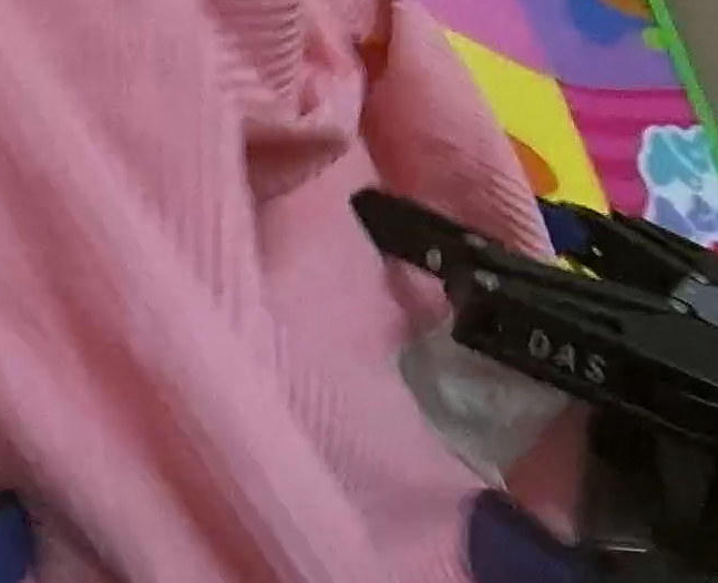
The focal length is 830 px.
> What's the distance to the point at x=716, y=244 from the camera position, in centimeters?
About 42.7 centimeters.
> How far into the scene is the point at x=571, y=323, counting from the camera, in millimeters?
About 205 millimeters.
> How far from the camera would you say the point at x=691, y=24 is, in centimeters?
About 50.2 centimeters.
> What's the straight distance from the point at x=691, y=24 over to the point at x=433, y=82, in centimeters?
About 32.0 centimeters.
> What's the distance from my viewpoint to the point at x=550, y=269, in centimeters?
About 22.1 centimeters.
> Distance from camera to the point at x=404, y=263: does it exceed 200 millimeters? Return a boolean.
True
